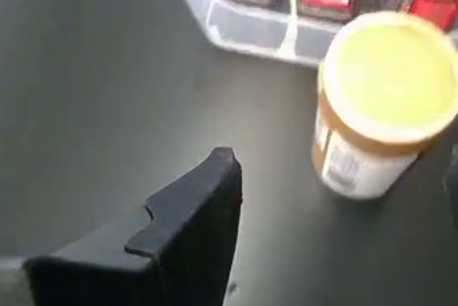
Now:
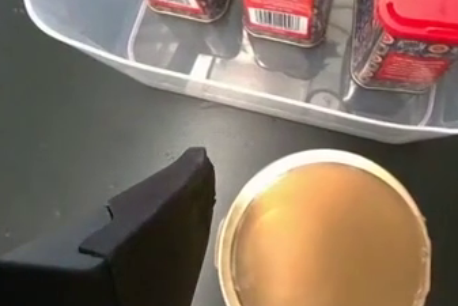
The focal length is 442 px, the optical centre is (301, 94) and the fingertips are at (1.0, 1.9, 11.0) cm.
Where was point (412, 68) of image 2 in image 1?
[433, 13]
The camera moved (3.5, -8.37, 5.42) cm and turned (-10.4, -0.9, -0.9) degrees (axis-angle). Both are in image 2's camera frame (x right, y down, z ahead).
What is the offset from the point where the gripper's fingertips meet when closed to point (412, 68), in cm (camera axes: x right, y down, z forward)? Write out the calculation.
In image 1: (433, 13)
Lens distortion: small
Without the rotation = (433, 13) rotated by (10.4, 0.9, 0.9) degrees = (450, -72)
Shift in y = -72 - 68 = -140 px
Pixels from centre = -72 - 94 = -166 px
Depth = (focal length × move down - pixels from centre × move ahead) / shift = (442 × (-8.37) - (-166) × 5.42) / (-140) = (-3699.54 - (-899.72)) / (-140) = -2799.82 / (-140) = 20.0 cm
Right of the camera = (x - centre x) × depth / focal length = (412 - 301) × 20.0 / 442 = 5.0 cm
Down from the camera = (y - centre y) × depth / focal length = (68 - 94) × 20.0 / 442 = -1.2 cm
From the fingertips = (right, down, depth) - fingertips = (5.0, -1.2, 20.0) - (1.0, 1.9, 11.0) = (4.0, -3.1, 9.0) cm
Between the fingers? no
